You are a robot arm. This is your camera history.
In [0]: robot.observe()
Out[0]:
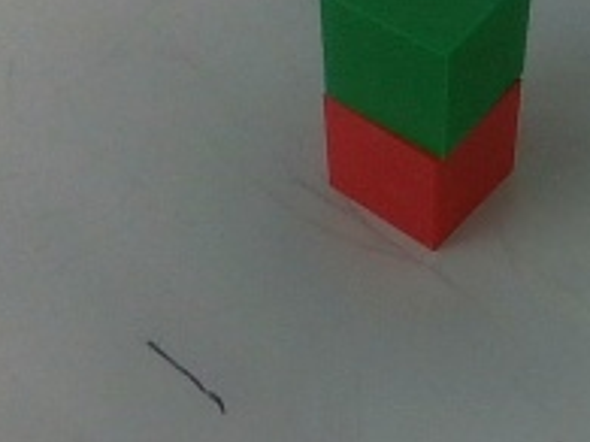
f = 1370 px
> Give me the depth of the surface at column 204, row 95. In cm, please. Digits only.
54.7
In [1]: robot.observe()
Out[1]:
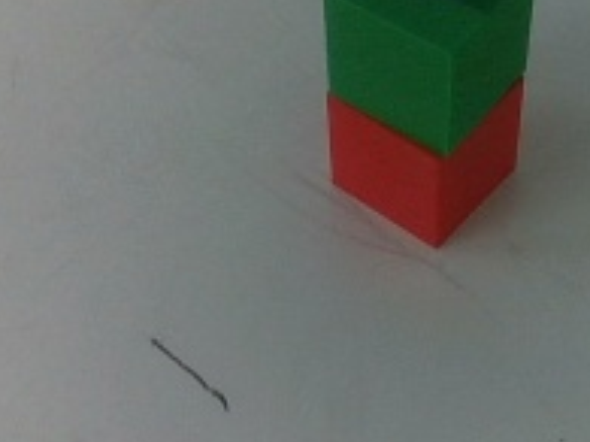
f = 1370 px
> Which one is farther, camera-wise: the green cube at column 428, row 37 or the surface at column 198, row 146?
surface at column 198, row 146
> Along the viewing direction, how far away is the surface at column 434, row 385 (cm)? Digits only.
46.4
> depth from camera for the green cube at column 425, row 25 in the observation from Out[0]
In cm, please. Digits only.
41.7
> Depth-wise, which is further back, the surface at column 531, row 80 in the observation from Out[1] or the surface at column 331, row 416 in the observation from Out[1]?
surface at column 531, row 80 in the observation from Out[1]
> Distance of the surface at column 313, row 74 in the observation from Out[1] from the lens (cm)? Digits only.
55.1
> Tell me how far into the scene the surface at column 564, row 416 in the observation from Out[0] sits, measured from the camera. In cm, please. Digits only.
45.7
